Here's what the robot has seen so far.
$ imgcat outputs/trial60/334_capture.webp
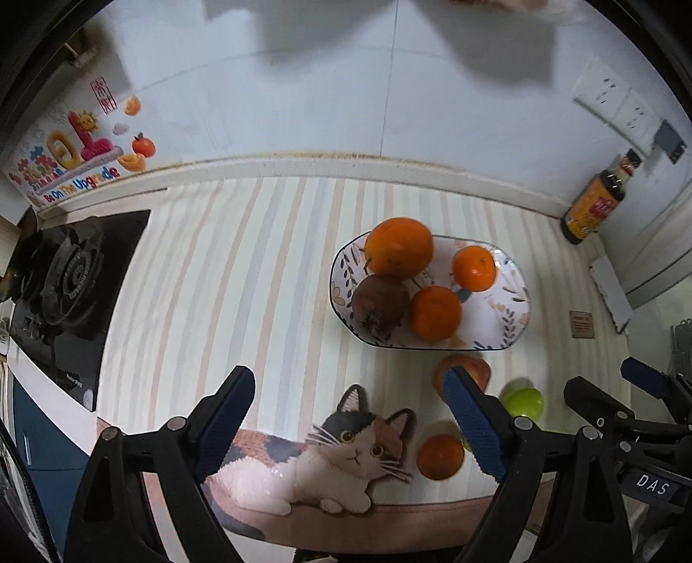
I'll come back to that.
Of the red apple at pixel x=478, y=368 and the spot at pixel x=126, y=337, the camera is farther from the spot at pixel x=126, y=337.
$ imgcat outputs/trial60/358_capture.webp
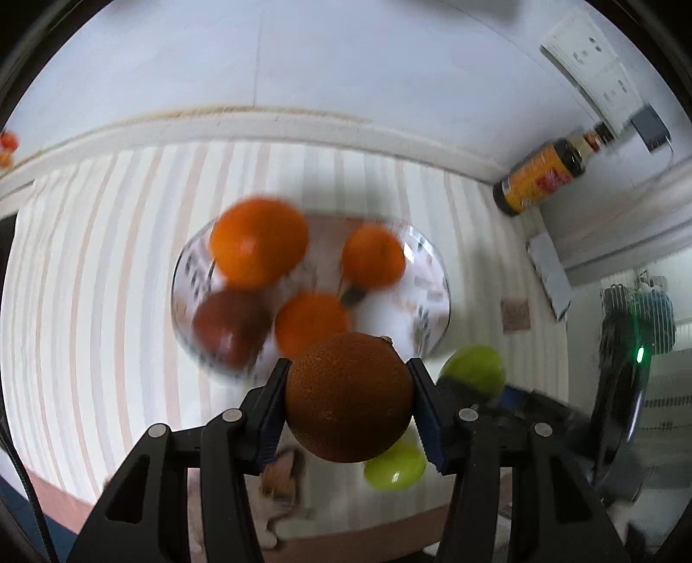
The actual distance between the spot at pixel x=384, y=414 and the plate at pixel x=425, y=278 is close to 22.1 centimeters.
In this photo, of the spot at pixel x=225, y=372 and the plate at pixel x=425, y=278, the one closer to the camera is the spot at pixel x=225, y=372.
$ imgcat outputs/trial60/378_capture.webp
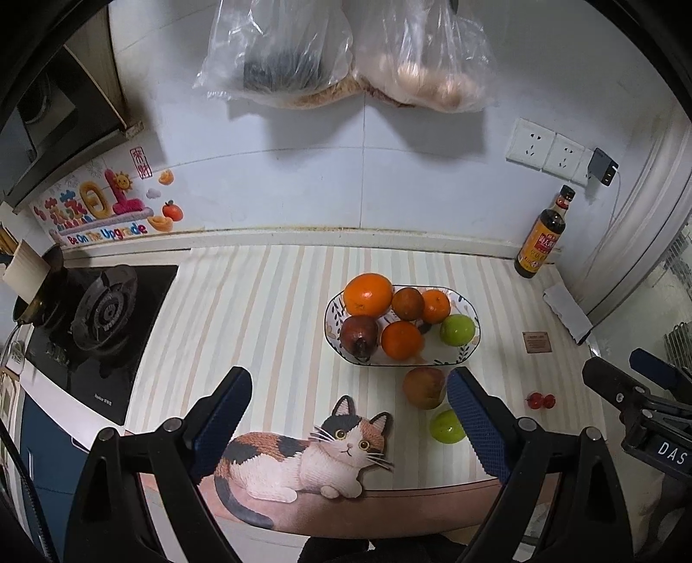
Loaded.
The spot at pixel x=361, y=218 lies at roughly 53.0 centimeters from the camera.
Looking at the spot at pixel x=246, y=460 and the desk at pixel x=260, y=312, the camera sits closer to the spot at pixel x=246, y=460.
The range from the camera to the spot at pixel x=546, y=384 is 38.5 centimeters.
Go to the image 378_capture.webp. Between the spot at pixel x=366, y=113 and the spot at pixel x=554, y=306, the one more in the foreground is the spot at pixel x=366, y=113.
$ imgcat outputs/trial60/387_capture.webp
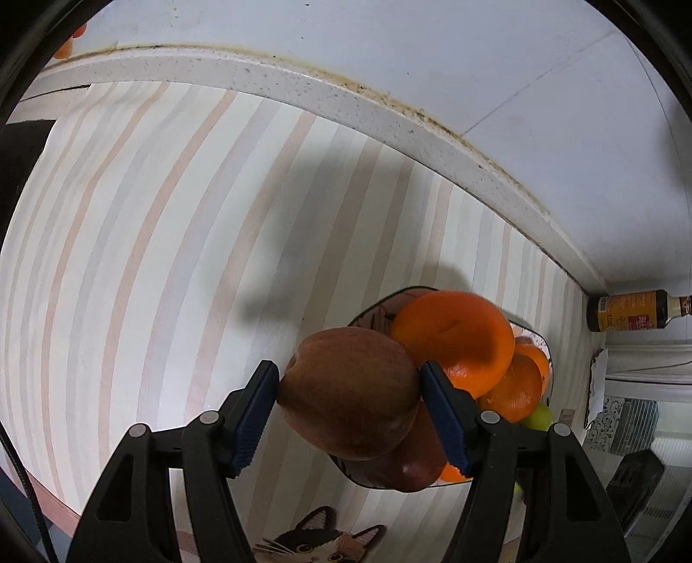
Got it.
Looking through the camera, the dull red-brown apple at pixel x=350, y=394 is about 9.4 centimeters away.
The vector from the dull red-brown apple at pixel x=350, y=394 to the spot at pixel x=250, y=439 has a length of 4.0 centimeters.
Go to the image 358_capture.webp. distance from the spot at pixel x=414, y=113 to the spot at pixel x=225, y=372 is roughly 34.7 centimeters
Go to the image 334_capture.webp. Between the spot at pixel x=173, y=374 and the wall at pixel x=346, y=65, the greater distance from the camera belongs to the spot at pixel x=173, y=374.
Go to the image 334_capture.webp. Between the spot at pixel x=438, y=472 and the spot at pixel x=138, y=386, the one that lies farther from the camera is the spot at pixel x=138, y=386.
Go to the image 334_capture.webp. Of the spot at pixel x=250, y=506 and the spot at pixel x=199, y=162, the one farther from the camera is the spot at pixel x=199, y=162.
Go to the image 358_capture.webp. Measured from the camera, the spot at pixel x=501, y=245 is 36.0 centimeters away.
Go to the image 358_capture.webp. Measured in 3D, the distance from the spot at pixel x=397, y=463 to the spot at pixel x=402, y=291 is 17.6 centimeters.
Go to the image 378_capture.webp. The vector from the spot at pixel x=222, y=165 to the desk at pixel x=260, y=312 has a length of 29.6 centimeters.
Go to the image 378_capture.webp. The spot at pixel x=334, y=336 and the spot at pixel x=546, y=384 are 42.3 centimeters apart.
